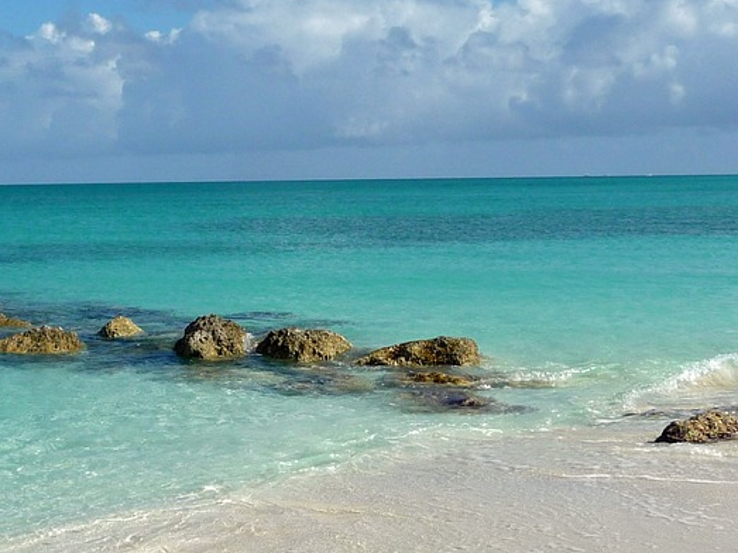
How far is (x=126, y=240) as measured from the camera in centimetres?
4985

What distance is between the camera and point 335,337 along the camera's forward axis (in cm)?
1849

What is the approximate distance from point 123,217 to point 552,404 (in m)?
64.3

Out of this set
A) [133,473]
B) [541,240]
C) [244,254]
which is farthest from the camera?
[541,240]

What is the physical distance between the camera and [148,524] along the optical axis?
936 centimetres

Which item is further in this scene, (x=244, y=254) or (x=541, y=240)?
(x=541, y=240)

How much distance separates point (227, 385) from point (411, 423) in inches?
129

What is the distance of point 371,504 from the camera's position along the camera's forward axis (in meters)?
10.1

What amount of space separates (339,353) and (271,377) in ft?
6.95

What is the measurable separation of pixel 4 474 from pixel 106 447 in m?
1.39

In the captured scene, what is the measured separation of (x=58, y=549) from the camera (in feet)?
28.5

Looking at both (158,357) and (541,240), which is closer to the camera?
(158,357)

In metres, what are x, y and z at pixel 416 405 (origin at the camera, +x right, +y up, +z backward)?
(0.58, -1.66, -14.61)

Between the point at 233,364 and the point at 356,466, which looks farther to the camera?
the point at 233,364

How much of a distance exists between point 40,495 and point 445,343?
882 cm

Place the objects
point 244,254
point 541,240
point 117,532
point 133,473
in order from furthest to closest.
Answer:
point 541,240, point 244,254, point 133,473, point 117,532

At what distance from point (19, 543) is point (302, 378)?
7.84 m

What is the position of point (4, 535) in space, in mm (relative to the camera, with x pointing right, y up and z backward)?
(-3013, -2150, -9063)

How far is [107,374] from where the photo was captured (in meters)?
16.5

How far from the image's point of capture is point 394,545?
8.84m

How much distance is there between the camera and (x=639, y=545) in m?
8.87

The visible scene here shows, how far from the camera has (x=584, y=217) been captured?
73.0 meters

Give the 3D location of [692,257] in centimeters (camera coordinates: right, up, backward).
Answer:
(1045, 63, -3834)
